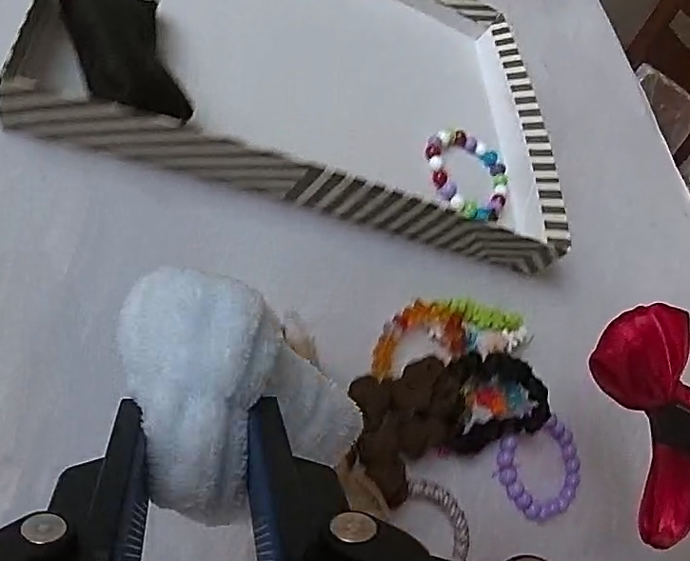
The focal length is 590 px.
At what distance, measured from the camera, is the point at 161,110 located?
0.242 meters

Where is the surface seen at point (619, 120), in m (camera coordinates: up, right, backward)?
(0.164, 0.304, -0.567)

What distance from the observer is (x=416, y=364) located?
0.259 metres

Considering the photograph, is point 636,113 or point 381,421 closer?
point 381,421

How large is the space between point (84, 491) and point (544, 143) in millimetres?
376

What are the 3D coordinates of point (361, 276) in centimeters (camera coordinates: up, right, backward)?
(0.2, 0.8, -30.1)

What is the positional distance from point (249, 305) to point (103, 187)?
0.167m

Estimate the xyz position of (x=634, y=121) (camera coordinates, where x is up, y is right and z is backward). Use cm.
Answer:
(17.1, 33.9, -59.3)

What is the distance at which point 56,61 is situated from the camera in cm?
25.7

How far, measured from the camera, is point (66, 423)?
20.2 cm

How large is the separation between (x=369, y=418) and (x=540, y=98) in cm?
36.0

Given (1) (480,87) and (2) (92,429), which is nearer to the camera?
(2) (92,429)

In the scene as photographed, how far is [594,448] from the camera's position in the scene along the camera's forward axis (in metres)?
0.352

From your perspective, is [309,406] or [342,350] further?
[342,350]

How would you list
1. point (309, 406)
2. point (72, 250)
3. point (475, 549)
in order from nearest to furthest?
point (309, 406), point (72, 250), point (475, 549)

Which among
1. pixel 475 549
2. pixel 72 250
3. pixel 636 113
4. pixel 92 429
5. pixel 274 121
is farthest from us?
pixel 636 113

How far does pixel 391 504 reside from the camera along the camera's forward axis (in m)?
0.245

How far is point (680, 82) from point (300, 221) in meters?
1.114

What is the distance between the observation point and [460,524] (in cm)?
27.6

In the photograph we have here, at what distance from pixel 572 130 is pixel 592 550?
34.8 cm

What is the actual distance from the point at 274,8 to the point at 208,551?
1.052ft

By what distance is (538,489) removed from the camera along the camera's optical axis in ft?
1.028

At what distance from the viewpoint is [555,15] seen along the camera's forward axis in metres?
0.557
